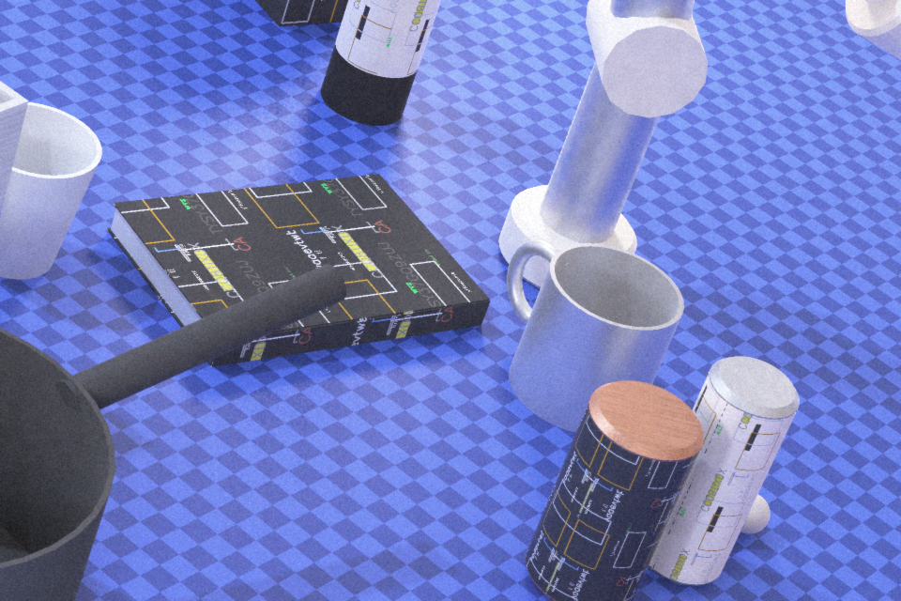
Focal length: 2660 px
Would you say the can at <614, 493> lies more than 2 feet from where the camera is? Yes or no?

yes

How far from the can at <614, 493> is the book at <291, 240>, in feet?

1.1 feet

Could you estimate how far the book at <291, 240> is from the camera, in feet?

5.5 feet

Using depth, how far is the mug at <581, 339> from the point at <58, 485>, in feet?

1.2 feet

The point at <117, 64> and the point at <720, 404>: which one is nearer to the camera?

the point at <720, 404>

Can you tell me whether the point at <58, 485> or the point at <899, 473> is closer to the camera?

the point at <58, 485>

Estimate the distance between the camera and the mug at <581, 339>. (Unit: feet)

5.2 feet

